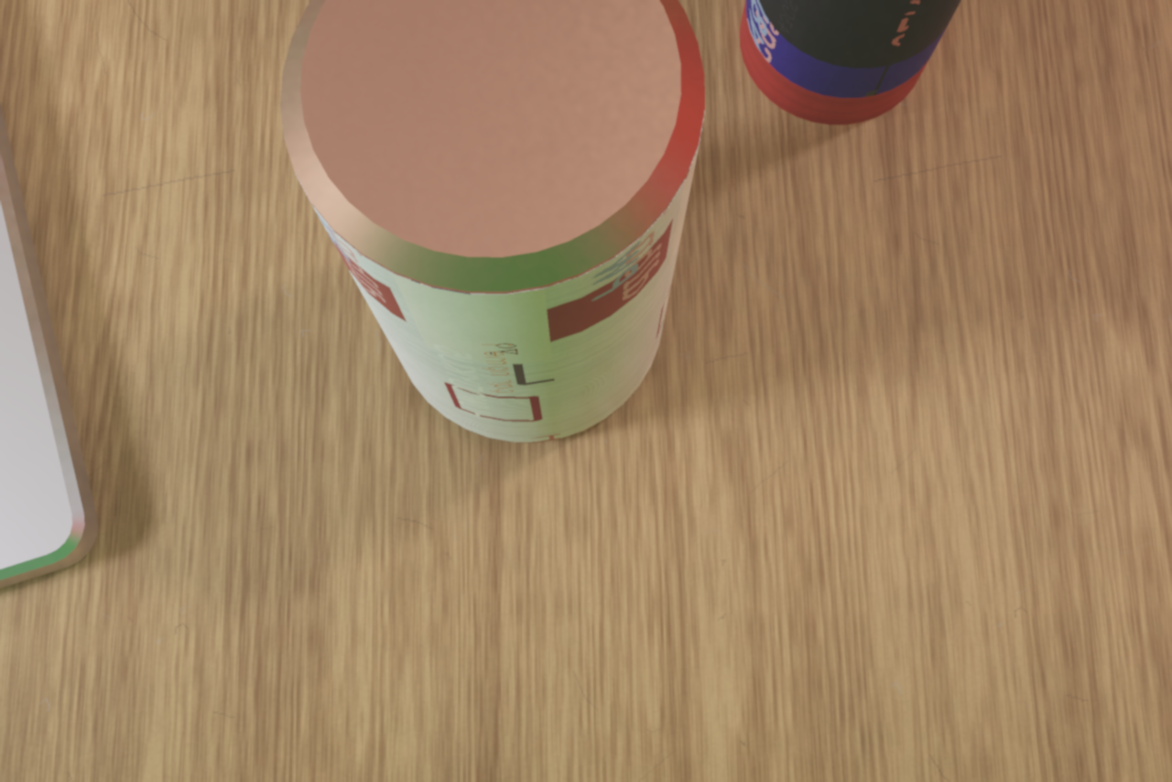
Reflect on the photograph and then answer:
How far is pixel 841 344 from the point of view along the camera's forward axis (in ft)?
1.002

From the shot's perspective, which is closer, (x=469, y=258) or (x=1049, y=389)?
(x=469, y=258)

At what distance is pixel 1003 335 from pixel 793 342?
0.052m

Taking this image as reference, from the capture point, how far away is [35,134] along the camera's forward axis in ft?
1.048

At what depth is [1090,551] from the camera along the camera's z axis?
293 millimetres

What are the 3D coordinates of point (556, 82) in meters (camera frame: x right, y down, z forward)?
(-0.005, -0.047, 0.189)

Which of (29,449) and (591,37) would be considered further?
(29,449)

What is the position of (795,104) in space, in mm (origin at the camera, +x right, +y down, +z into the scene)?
(53, -73, 315)

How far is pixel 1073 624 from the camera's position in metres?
0.289

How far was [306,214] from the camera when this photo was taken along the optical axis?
31.4 centimetres

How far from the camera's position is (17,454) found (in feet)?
0.943

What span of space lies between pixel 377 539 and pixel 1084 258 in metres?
0.188

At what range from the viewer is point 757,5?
0.297 m

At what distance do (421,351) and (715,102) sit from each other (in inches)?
5.04

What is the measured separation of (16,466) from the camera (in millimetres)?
287

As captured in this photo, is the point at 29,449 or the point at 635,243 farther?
the point at 29,449

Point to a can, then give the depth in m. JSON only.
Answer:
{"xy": [504, 190], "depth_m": 0.185}

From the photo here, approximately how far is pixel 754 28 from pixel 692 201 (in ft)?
0.146
